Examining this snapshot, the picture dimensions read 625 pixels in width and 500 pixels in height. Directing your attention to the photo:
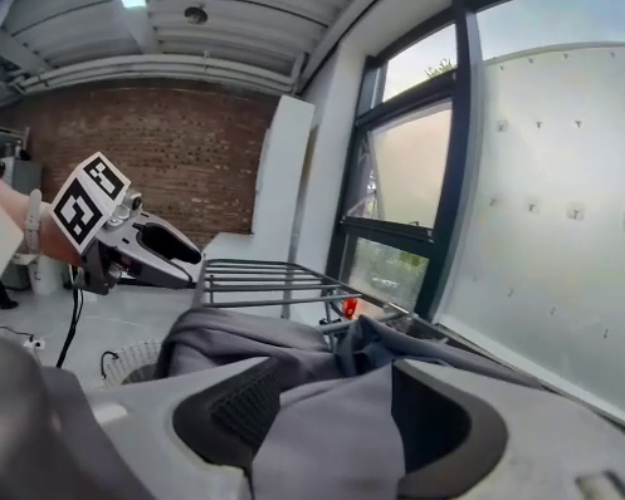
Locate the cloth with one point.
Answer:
[315, 454]

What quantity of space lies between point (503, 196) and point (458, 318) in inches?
19.64

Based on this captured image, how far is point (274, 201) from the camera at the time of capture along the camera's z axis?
4.293 feet

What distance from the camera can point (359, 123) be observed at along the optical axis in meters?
1.273

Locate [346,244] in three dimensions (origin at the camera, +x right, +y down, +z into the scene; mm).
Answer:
(269, -47, 1504)

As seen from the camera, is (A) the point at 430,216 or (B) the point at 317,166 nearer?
(A) the point at 430,216

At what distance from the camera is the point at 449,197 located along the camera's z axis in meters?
0.611

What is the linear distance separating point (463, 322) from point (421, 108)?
110.5cm

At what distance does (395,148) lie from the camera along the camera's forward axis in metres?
1.107

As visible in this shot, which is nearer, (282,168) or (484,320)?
(484,320)

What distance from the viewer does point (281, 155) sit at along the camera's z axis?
4.087 ft

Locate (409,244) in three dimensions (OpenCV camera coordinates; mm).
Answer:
(449, -32, 823)

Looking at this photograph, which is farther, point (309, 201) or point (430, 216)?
point (309, 201)

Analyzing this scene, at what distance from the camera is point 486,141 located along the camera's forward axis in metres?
0.532

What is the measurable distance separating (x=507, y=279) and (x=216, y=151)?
2612 mm

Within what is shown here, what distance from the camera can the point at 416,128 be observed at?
3.047 feet

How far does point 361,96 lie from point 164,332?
8.026 ft

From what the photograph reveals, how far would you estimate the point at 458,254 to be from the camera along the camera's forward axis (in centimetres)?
62.7
